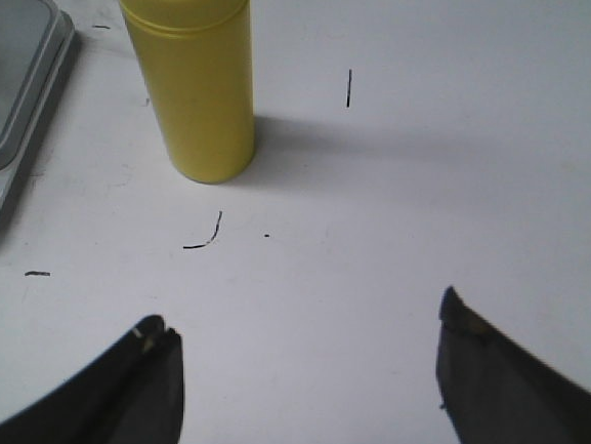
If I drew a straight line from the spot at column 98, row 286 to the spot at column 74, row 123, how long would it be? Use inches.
5.1 inches
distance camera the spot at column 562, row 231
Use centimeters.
36.0 centimeters
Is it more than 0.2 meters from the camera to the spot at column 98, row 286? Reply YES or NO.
YES
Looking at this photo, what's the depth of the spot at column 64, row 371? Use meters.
0.303 meters
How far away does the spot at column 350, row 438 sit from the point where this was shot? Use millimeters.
297 millimeters
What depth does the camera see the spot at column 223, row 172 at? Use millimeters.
351 millimeters
